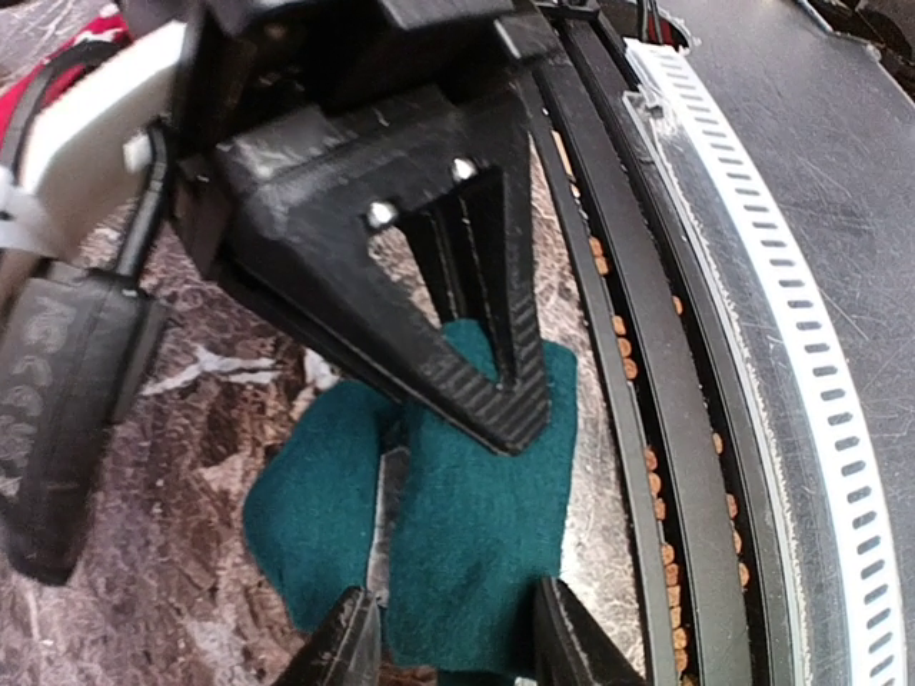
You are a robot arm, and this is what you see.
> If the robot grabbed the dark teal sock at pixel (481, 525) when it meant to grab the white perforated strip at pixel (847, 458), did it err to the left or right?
left
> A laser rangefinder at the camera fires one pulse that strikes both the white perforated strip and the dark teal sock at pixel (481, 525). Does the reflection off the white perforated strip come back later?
yes
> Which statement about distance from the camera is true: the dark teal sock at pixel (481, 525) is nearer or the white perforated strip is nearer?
the dark teal sock is nearer
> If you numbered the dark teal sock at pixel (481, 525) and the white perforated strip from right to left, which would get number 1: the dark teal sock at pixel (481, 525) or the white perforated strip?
the white perforated strip
